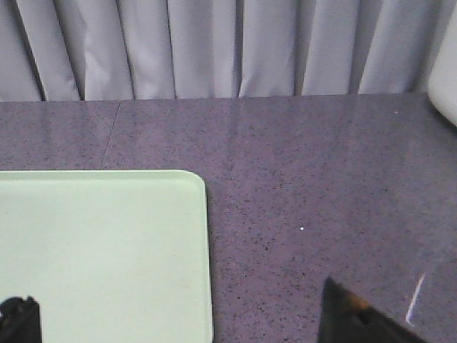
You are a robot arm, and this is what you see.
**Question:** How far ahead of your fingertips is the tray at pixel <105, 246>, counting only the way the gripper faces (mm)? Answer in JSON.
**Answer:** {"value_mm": 289}

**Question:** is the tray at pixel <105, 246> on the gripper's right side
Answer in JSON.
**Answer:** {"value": false}

